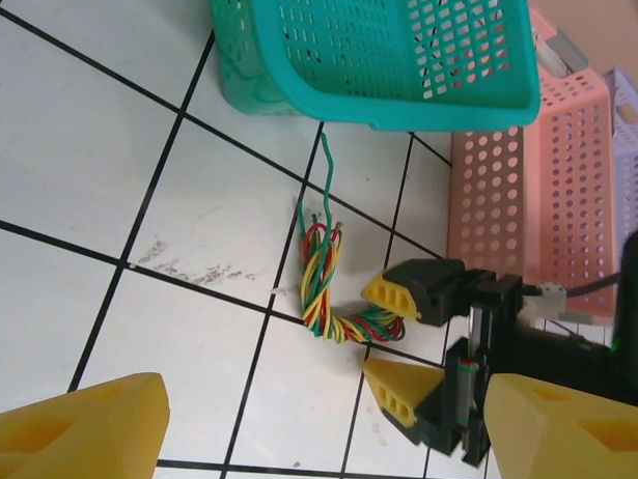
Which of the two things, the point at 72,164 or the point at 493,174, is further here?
the point at 493,174

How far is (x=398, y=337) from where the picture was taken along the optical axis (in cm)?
34.4

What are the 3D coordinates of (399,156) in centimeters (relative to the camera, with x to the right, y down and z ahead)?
(7.4, -7.7, 37.7)

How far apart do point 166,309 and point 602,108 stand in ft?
1.839

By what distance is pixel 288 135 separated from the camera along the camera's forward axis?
30.4cm

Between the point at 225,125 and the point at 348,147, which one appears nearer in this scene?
the point at 225,125

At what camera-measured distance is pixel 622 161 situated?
708 millimetres

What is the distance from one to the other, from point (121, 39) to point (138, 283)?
142mm

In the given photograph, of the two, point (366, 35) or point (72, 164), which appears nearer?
point (72, 164)

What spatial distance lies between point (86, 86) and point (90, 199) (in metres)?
0.063

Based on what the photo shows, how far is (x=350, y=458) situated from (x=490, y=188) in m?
0.267

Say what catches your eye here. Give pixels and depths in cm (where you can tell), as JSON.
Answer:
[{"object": "cables", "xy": [325, 285]}, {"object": "teal basket", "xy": [385, 54], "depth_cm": 37.2}]

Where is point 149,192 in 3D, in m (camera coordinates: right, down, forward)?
(-0.099, -0.028, 0.241)

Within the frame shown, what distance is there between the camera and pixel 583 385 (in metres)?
0.195

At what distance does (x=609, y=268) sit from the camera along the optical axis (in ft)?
1.527

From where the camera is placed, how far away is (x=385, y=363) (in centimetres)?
31.2

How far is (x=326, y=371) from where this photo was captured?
1.006 ft

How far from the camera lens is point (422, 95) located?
36.8 centimetres
